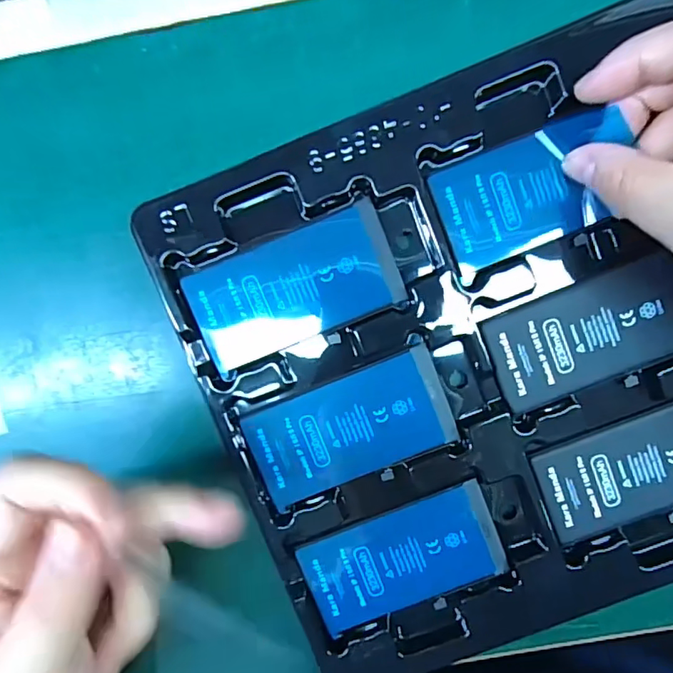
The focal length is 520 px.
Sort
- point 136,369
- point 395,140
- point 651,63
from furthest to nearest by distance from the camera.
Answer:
point 136,369
point 395,140
point 651,63

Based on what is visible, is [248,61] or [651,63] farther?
[248,61]

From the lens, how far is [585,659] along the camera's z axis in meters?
0.22

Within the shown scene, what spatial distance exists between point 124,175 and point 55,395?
0.10 m

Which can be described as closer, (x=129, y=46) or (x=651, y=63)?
(x=651, y=63)

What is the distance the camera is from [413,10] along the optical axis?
227 millimetres

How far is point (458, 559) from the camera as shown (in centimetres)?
22.0

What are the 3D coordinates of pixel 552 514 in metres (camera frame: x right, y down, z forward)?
(0.094, 0.077, 0.218)

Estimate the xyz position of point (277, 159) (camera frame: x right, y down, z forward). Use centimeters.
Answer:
(-2.3, -6.9, 21.2)

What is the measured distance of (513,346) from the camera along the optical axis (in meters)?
0.22

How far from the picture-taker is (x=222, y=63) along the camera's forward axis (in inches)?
9.01

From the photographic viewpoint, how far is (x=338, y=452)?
0.723ft

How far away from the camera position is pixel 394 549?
0.22 meters

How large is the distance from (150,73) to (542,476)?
0.24 metres

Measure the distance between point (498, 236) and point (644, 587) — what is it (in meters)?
0.16

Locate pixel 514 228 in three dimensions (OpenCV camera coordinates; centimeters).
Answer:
(7.3, -4.4, 21.6)

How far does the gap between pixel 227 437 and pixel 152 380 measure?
0.05 m

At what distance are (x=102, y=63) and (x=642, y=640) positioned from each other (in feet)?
1.13

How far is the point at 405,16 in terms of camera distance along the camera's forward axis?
0.23m

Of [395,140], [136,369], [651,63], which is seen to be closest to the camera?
[651,63]

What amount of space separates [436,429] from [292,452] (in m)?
0.06

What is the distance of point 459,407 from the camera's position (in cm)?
22.0
